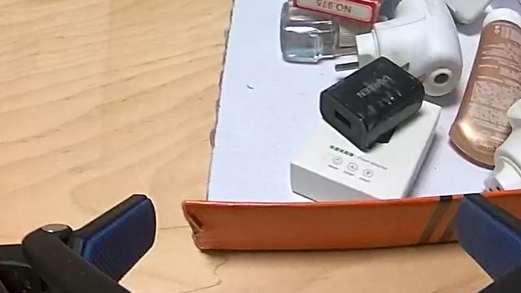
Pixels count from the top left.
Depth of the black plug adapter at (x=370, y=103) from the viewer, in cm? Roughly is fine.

~24 centimetres.

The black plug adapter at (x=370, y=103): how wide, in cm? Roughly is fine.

~5 centimetres.

